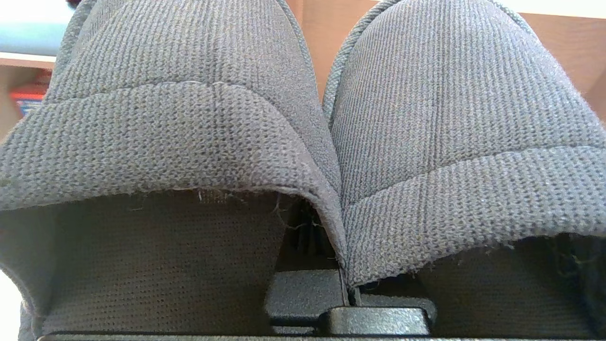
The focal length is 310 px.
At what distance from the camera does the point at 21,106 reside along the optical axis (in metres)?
0.887
